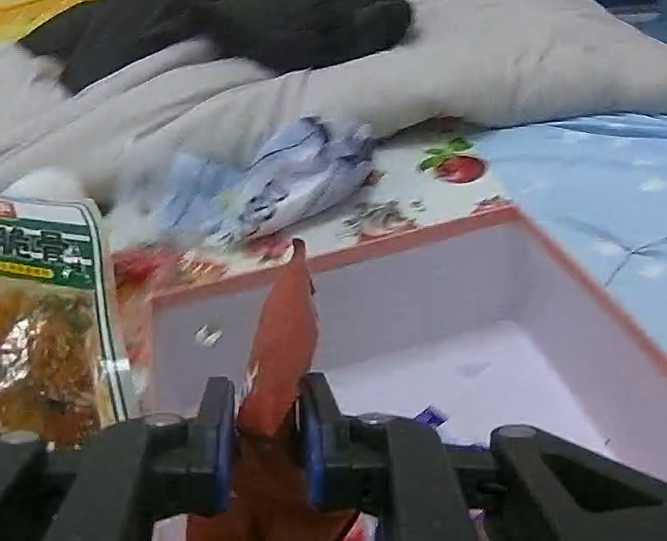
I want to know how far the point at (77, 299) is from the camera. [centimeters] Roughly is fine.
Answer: Approx. 24 centimeters.
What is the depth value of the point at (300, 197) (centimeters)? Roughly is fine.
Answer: Approx. 71 centimeters.
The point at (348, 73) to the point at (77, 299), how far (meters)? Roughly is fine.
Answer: Approx. 0.71 meters.
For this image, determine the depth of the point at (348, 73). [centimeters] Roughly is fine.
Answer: Approx. 87 centimeters.
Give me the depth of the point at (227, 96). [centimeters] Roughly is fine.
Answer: Approx. 85 centimeters.
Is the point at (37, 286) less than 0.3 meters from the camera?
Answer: Yes.
